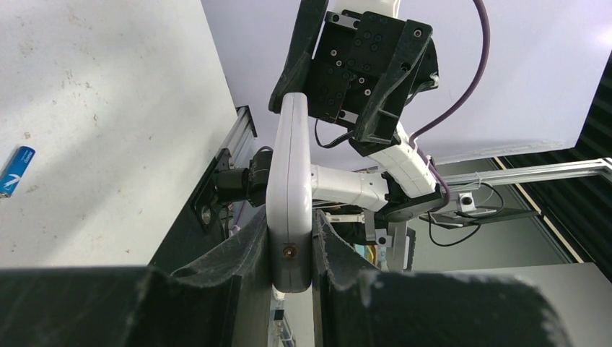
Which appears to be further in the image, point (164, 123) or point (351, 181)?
point (351, 181)

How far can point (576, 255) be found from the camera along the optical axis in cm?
263.9

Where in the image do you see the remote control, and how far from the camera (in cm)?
(289, 174), 11.7 cm

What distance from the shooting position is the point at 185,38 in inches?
21.24

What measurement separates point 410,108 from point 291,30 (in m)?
0.372

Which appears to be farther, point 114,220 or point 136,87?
point 136,87

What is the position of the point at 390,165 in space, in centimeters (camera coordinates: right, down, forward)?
(13.4, -1.9, 48.6)

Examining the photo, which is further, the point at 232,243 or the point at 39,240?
the point at 39,240

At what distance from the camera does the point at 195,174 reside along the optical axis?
1.734 feet

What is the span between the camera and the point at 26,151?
248 millimetres

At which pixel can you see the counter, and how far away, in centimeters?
[109,108], 35.0 centimeters

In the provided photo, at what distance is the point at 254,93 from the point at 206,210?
0.384 metres

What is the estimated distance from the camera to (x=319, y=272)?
74 millimetres

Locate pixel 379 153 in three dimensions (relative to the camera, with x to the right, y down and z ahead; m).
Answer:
(0.109, -0.034, 0.450)

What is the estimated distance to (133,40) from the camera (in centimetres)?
40.4

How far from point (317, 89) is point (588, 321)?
3072 millimetres

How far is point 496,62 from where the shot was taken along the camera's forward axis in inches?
30.02

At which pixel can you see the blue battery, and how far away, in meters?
(14, 171), 0.238 meters

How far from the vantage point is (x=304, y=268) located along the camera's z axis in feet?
0.387

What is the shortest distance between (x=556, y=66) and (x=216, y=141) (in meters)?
0.843
